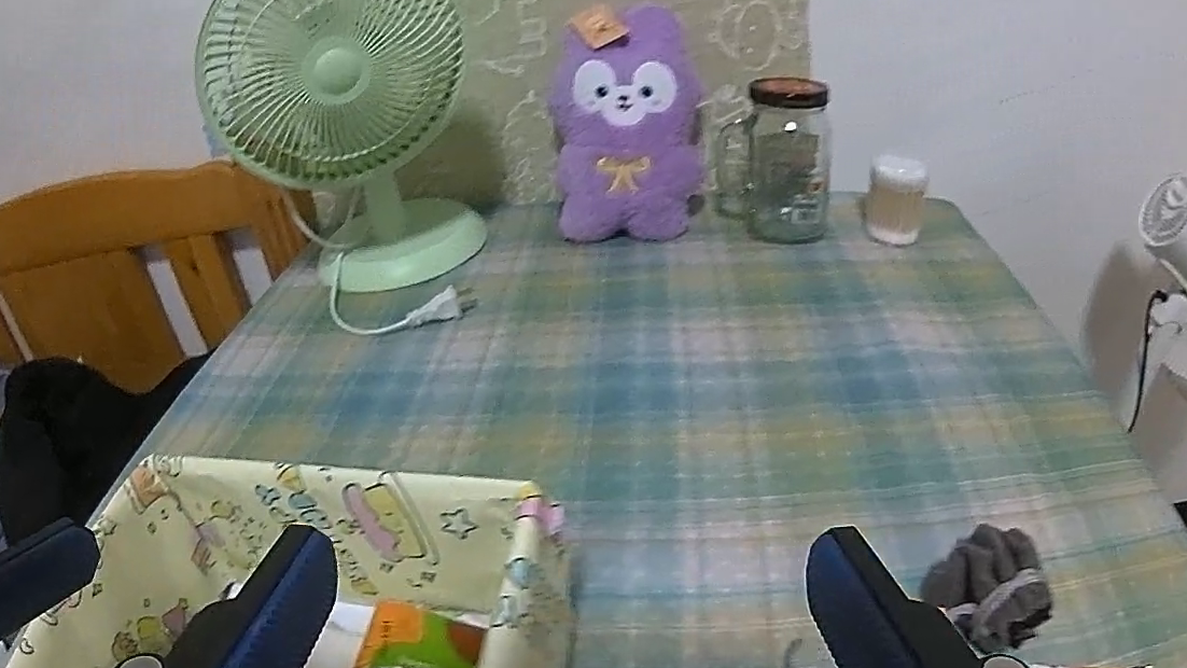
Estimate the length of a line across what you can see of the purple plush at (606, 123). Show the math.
True span: about 12.5 cm
Edges: (556, 125), (695, 121)
Span in the image = sqrt((695 - 556)^2 + (125 - 121)^2) = 139 px
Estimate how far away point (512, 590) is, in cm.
19.6
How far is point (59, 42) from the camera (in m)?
0.597
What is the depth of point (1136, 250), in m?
0.620
